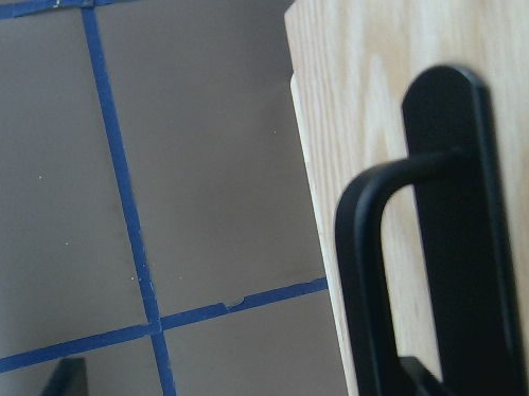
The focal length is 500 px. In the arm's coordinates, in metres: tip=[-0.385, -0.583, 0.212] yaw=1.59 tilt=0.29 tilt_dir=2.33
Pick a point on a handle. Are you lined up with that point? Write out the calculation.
Handle: at (360, 319)
Going straight down, the gripper lands at: (161, 302)
Gap right in the image ≈ 0.025 m
Gap up in the image ≈ 0.022 m, ignoring height (the point only appears below the landing spot because of the viewpoint)
Image right, in the arm's axes = (cos(yaw), sin(yaw)) = (cos(1.59), sin(1.59)) = (-0.019, 1.000)
Image up, in the arm's axes = (-sin(yaw), cos(yaw)) = (-1.000, -0.019)
Move = gap right × image right + gap up × image up = 0.025 × (-0.019, 1.000) + 0.022 × (-1.000, -0.019) = (-0.022, 0.025) m
New position = tip + move = (-0.385, -0.583) + (-0.022, 0.025) = (-0.407, -0.558) m
Length of the move = √((-0.022)² + 0.025²) = 0.033 m
Lined up (within 0.02 m)? 0.033 ≥ 0.02, so no
